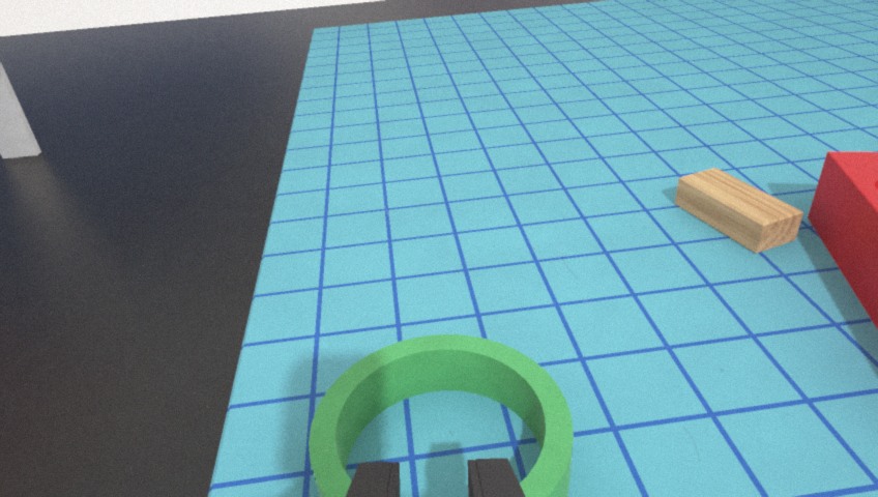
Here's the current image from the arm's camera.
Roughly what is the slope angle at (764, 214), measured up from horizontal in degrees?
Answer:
0
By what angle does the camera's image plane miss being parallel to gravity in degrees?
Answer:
33
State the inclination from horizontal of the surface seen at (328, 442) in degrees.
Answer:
0
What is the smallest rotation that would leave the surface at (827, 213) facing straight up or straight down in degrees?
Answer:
90
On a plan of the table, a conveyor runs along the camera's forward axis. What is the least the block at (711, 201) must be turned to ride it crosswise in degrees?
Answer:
68
